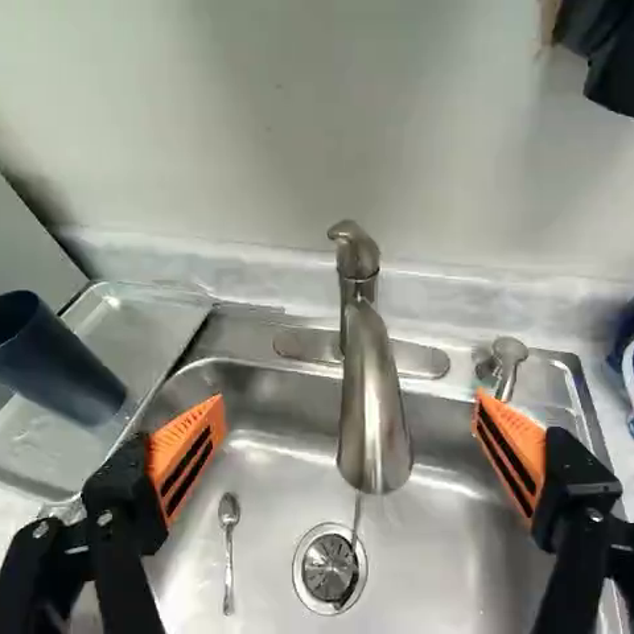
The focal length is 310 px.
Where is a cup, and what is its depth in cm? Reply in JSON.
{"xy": [44, 365], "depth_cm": 31.4}
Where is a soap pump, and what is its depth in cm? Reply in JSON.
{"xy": [505, 365], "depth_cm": 38.0}
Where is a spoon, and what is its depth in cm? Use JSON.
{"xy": [229, 548], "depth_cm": 48.3}
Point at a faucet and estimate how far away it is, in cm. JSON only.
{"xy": [374, 396], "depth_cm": 19.9}
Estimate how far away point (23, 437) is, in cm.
40.6
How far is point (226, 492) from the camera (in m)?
0.53
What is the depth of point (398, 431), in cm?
19.6
